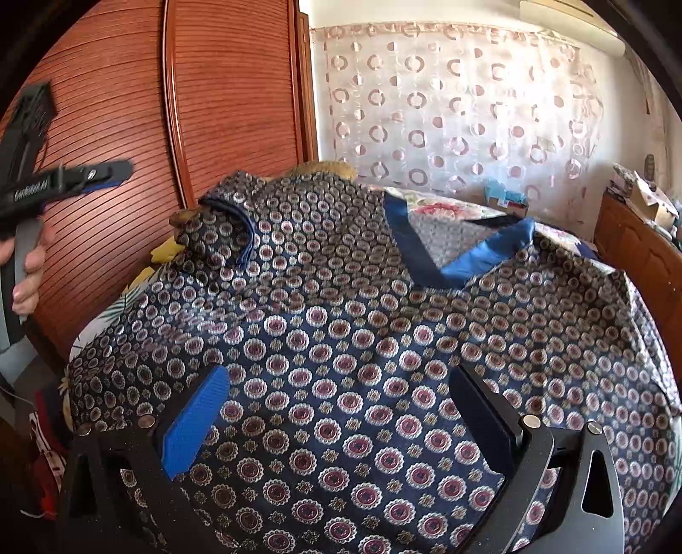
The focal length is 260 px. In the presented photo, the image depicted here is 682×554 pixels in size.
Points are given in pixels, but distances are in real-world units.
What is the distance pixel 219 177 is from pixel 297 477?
1005 mm

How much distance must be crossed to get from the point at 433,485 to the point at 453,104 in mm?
2009

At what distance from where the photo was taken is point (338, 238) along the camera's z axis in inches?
13.39

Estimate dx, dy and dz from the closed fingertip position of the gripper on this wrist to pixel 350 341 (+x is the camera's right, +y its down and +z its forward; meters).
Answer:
(0.006, 0.003, 0.070)

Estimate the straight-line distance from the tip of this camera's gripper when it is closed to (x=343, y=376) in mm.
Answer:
50

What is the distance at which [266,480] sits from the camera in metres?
0.117

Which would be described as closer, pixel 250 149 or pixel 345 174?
pixel 345 174

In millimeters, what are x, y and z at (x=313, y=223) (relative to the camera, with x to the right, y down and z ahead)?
(-36, -89, 348)

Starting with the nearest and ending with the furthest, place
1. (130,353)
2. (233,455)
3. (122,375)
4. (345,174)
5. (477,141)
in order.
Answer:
(233,455)
(122,375)
(130,353)
(345,174)
(477,141)

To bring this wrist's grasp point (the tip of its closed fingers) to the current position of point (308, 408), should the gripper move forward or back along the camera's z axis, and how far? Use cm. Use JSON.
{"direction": "forward", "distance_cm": 2.6}

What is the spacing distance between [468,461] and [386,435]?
0.170 ft

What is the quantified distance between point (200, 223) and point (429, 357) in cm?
28.1

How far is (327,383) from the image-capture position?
17.0 cm

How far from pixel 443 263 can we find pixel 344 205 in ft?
0.576

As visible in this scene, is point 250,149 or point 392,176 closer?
point 250,149

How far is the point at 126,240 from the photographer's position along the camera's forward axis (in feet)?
2.073

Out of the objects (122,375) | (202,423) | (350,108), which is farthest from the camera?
(350,108)

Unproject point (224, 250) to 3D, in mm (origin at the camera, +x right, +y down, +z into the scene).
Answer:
(-131, -45, 280)

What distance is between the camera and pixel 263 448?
0.133m

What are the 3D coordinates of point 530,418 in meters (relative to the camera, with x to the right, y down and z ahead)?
(0.062, 0.042, 0.063)

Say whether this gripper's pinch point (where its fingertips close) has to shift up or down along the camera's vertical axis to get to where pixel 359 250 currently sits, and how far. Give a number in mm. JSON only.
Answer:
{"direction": "up", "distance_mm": 84}

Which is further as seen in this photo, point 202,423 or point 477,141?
point 477,141

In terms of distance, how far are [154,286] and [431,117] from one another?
194.1 centimetres

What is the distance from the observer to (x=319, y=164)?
463 mm

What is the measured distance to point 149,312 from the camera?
24.1cm

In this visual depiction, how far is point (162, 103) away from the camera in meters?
0.546

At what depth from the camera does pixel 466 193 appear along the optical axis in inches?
66.63
